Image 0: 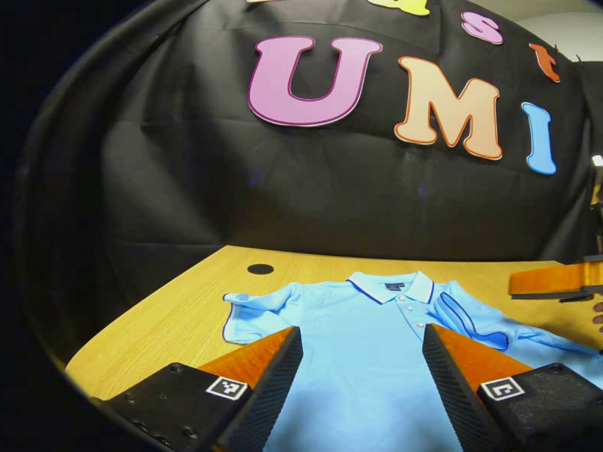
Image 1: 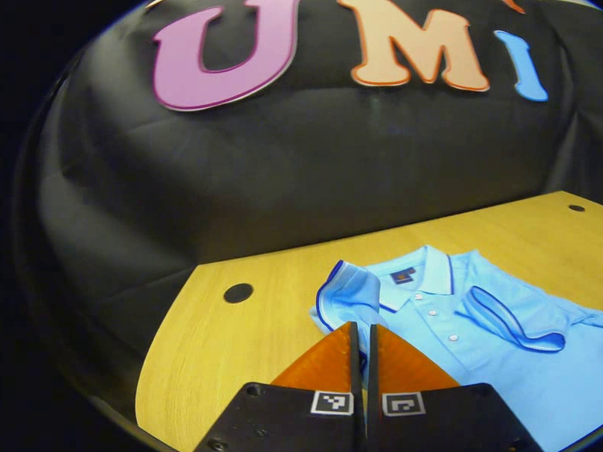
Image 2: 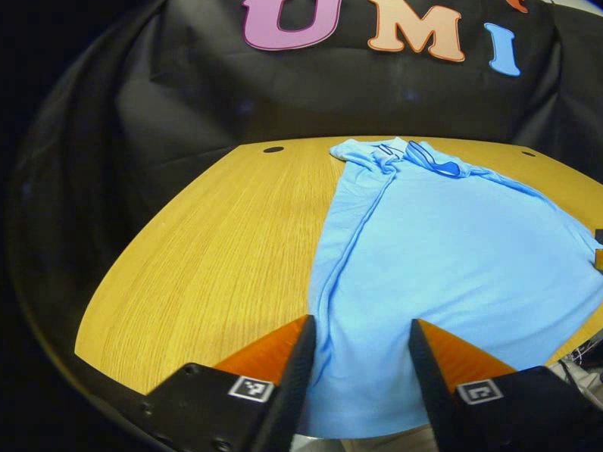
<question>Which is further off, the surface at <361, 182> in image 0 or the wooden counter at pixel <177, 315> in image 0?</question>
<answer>The surface at <361, 182> in image 0</answer>
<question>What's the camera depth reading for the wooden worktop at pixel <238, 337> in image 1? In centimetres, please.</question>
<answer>26.5 cm</answer>
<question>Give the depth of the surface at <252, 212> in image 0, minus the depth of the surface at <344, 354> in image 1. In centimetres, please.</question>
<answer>49.2 cm</answer>
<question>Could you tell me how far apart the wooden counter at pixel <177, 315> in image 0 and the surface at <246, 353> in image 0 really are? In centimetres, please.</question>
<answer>21.9 cm</answer>
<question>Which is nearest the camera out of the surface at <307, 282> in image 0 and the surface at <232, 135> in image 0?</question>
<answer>The surface at <307, 282> in image 0</answer>
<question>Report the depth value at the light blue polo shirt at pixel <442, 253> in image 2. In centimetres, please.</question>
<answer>18.9 cm</answer>
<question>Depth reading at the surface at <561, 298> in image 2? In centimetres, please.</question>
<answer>10.2 cm</answer>
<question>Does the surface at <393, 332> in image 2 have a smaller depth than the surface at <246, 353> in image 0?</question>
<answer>No</answer>
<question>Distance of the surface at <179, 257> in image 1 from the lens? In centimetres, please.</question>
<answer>48.5 cm</answer>
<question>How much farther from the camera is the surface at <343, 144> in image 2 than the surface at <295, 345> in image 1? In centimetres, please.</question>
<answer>24.5 cm</answer>
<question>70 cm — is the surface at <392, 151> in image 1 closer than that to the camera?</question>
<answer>Yes</answer>
